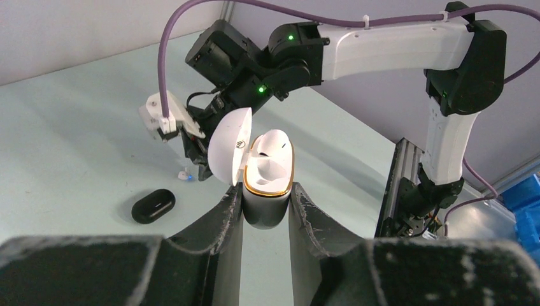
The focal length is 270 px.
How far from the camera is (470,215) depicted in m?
0.75

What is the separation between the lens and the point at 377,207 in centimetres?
63.1

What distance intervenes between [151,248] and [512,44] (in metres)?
0.89

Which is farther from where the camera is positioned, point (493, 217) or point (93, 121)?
point (493, 217)

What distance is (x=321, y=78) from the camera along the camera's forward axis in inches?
13.77

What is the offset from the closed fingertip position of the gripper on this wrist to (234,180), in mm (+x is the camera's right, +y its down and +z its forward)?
(-15, -7, -30)

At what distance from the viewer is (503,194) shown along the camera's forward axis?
858mm

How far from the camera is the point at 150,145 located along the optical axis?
19.67 inches

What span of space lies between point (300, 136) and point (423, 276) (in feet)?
2.21

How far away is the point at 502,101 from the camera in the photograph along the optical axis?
72.6cm

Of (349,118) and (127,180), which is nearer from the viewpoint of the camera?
(127,180)

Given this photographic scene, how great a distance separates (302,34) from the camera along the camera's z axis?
333mm

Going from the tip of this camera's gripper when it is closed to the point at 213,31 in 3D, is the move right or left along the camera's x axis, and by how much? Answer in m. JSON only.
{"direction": "left", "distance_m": 0.068}

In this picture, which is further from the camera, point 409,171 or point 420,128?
point 420,128

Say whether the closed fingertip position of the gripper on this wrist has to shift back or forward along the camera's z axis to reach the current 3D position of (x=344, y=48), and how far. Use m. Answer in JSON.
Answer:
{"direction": "forward", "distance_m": 0.179}

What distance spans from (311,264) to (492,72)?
16.68 inches

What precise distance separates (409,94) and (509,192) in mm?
445

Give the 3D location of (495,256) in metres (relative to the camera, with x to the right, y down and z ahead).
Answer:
(0.026, 0.012, 0.032)

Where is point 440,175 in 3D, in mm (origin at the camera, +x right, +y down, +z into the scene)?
(320, 42, 517)

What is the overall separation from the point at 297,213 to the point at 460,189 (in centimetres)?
57.9

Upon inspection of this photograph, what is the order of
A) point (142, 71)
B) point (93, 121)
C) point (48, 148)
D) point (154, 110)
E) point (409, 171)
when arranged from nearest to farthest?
point (154, 110)
point (48, 148)
point (93, 121)
point (142, 71)
point (409, 171)

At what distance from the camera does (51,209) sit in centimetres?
36.8

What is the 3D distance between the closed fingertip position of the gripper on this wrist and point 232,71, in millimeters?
239

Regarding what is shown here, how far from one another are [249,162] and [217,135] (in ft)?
0.06

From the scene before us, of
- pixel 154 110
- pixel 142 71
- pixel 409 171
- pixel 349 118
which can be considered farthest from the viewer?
pixel 349 118

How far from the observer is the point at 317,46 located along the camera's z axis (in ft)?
1.05

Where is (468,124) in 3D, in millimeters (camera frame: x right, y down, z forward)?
(308, -45, 426)
